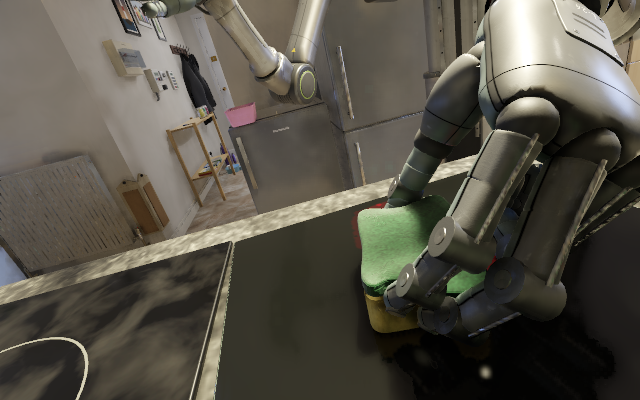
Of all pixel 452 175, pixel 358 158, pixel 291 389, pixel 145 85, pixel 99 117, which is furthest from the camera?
pixel 145 85

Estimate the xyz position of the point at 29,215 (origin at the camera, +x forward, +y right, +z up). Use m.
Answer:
(2.026, -1.948, -0.104)

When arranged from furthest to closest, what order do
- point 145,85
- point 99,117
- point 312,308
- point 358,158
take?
point 145,85 > point 99,117 > point 358,158 > point 312,308

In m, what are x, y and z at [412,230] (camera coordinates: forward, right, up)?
(0.194, 0.059, -0.020)

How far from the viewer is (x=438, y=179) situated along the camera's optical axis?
13.68 inches

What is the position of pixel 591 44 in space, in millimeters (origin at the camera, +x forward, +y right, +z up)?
(132, 118, 68)

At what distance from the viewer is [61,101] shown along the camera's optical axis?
1.862m

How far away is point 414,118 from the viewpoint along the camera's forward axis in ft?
5.445

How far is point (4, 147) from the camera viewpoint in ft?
6.280

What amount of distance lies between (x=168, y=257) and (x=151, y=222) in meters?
2.169

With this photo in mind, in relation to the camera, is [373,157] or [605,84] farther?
[373,157]

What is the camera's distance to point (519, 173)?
114 millimetres

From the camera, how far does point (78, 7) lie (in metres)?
1.999

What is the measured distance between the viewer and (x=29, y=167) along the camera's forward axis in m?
1.979

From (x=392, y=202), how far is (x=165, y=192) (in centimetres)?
264.4

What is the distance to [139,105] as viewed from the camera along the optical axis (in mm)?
2472

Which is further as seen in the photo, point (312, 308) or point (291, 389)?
point (312, 308)

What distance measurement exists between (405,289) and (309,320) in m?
0.080

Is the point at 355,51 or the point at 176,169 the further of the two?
the point at 176,169

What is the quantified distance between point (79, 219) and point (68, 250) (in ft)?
0.897

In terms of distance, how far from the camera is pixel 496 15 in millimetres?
159

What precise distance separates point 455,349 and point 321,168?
1622mm

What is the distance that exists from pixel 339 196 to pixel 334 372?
0.233 metres
